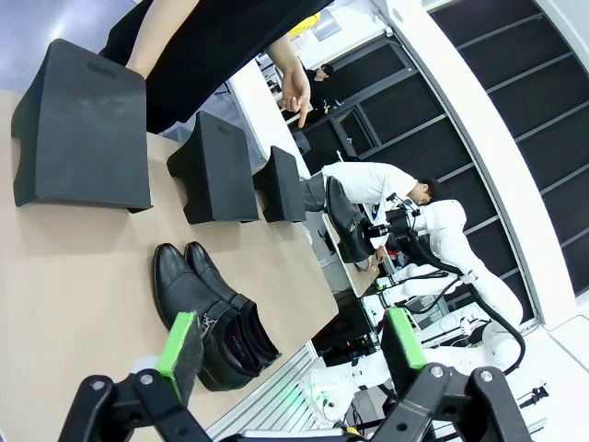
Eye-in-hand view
**Question:** camera to the point at (352, 135) distance pls
In cm, please.
**Answer:** I'd say 506 centimeters.

**Question:** between the point at (358, 323) and the point at (371, 47) which is further from camera
**Answer:** The point at (371, 47) is further.

**Question:** i need the depth for the point at (350, 121)
In cm, please.
**Answer:** Estimated at 505 centimeters.

